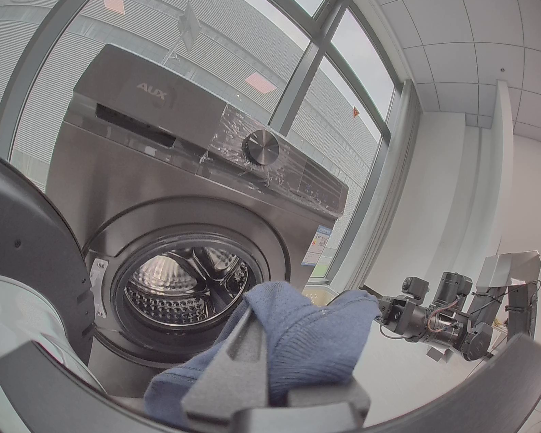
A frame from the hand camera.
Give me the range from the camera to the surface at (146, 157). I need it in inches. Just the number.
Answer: 7.9
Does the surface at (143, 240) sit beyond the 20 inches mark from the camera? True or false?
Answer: False.
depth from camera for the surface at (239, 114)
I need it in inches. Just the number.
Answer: 9.8
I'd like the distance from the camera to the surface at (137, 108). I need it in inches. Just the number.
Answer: 6.5
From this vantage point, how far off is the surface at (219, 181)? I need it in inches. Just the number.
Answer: 10.5
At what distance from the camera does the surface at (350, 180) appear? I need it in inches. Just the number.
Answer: 69.9
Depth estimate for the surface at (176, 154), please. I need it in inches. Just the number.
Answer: 8.7
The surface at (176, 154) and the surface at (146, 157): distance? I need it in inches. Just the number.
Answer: 1.7
